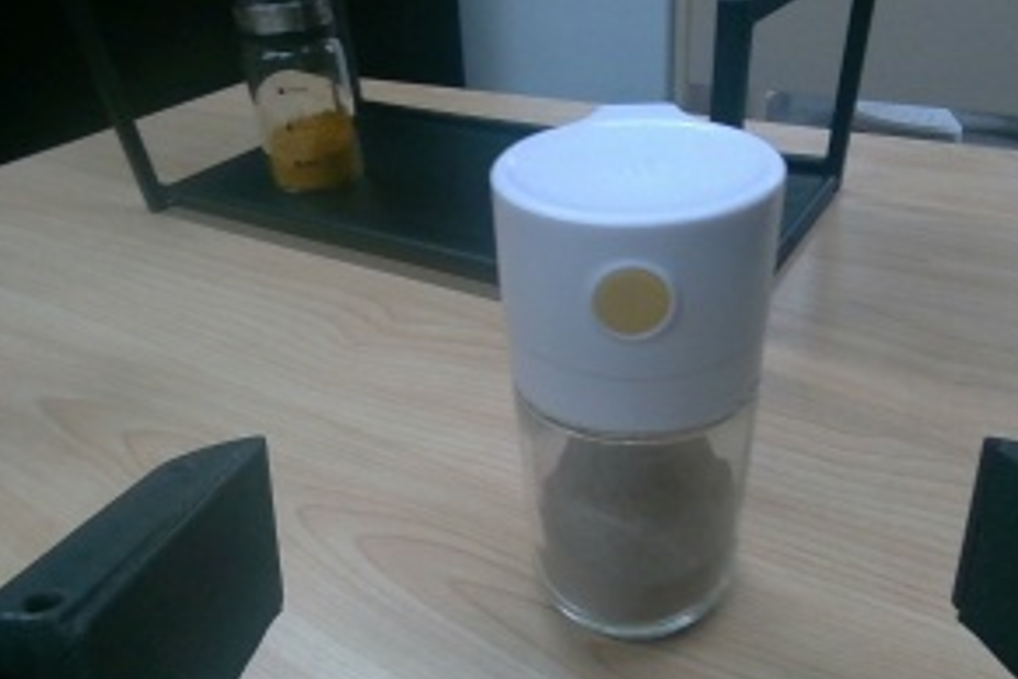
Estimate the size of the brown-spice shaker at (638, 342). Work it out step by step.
Real size ≈ 14.8 cm
Edge pixels: (638, 106), (638, 638)
Size in the image = 638 - 106 = 532 px
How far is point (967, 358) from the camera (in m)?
0.34
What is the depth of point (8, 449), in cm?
32.8
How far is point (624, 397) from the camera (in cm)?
16.9
